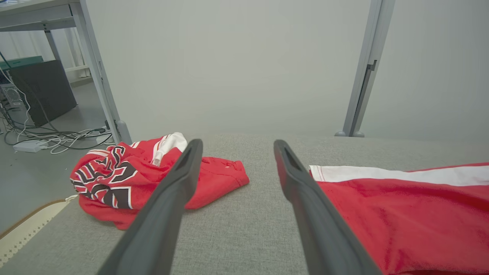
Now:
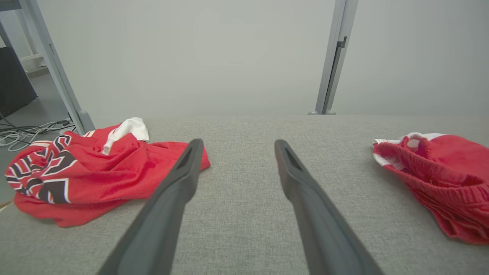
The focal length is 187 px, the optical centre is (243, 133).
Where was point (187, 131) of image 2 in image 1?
[223, 148]
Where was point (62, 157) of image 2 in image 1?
[124, 167]
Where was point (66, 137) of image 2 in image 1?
[121, 148]
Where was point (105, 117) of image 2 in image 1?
[139, 128]
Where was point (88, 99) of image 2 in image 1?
[127, 111]
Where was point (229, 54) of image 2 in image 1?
[259, 74]
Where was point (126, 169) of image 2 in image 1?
hidden
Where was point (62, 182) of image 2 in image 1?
[126, 190]
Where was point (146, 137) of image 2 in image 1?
hidden
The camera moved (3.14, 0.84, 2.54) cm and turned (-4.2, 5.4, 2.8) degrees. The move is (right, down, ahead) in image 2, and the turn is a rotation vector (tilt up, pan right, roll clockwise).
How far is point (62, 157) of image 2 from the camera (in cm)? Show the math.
In image 1: (124, 167)
Lens distortion: too large to triangulate
Depth by eye ≈ 21.1 cm
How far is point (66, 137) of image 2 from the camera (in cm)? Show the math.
In image 1: (121, 148)
Lens distortion: too large to triangulate
Depth by eye ≈ 28.3 cm
